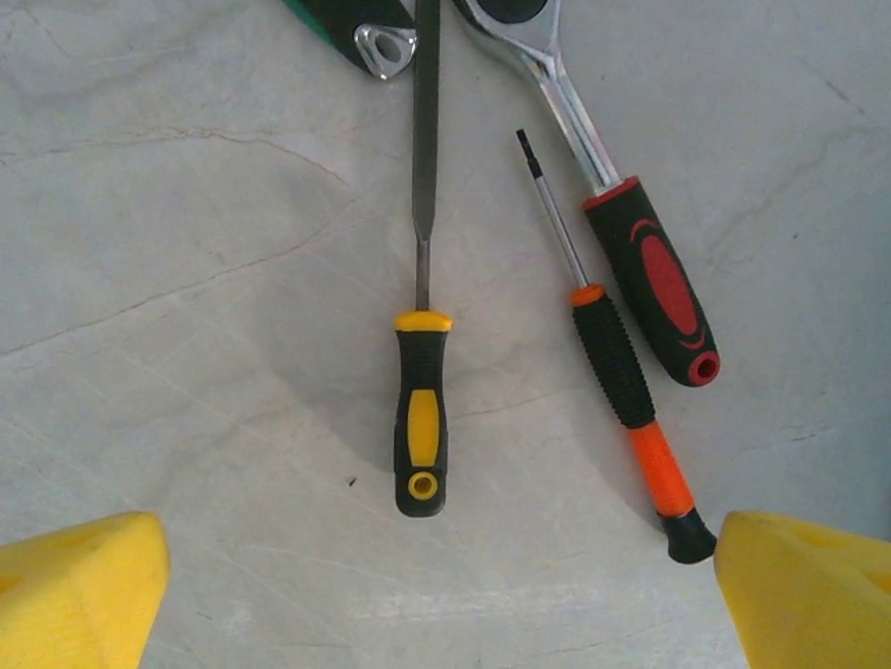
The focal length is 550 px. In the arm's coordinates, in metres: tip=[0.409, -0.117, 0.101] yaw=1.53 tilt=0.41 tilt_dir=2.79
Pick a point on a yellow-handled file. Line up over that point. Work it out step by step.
Yellow-handled file: at (418, 418)
Going straight down, the gripper lands at: (410, 446)
Error right in the image ~ 0.002 m
Error up in the image ~ 0.008 m
Image right, in the arm's axes = (cos(yaw), sin(yaw)) = (cos(1.53), sin(1.53)) = (0.041, 0.999)
Image up, in the arm's axes = (-sin(yaw), cos(yaw)) = (-0.999, 0.041)
Move = error right * image right + error up * image up = 0.002 * (0.041, 0.999) + 0.008 * (-0.999, 0.041) = (-0.008, 0.002) m
Goal = tip + move = (0.409, -0.117) + (-0.008, 0.002) = (0.401, -0.115) m
Distance to move = sqrt((-0.008)**2 + 0.002**2) = 0.008 m
Lined up to begin with (within 0.02 m)? 0.008 < 0.02, so yes
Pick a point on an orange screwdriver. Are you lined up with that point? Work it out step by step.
Orange screwdriver: at (631, 418)
Going straight down, the gripper lands at: (410, 446)
Error right in the image ~ 0.068 m
Error up in the image ~ 0.006 m
Image right, in the arm's axes = (cos(yaw), sin(yaw)) = (cos(1.53), sin(1.53)) = (0.041, 0.999)
Image up, in the arm's axes = (-sin(yaw), cos(yaw)) = (-0.999, 0.041)
Move = error right * image right + error up * image up = 0.068 * (0.041, 0.999) + 0.006 * (-0.999, 0.041) = (-0.003, 0.068) m
Goal = tip + move = (0.409, -0.117) + (-0.003, 0.068) = (0.406, -0.049) m
Distance to move = sqrt((-0.003)**2 + 0.068**2) = 0.068 m
Lined up (within 0.02 m)? 0.068 >= 0.02, so no
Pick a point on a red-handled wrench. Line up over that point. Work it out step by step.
Red-handled wrench: at (661, 286)
Going straight down, the gripper lands at: (410, 446)
Error right in the image ~ 0.072 m
Error up in the image ~ 0.046 m
Image right, in the arm's axes = (cos(yaw), sin(yaw)) = (cos(1.53), sin(1.53)) = (0.041, 0.999)
Image up, in the arm's axes = (-sin(yaw), cos(yaw)) = (-0.999, 0.041)
Move = error right * image right + error up * image up = 0.072 * (0.041, 0.999) + 0.046 * (-0.999, 0.041) = (-0.043, 0.074) m
Goal = tip + move = (0.409, -0.117) + (-0.043, 0.074) = (0.366, -0.043) m
Distance to move = sqrt((-0.043)**2 + 0.074**2) = 0.086 m
Lined up to begin with (within 0.02 m)? 0.086 >= 0.02, so no
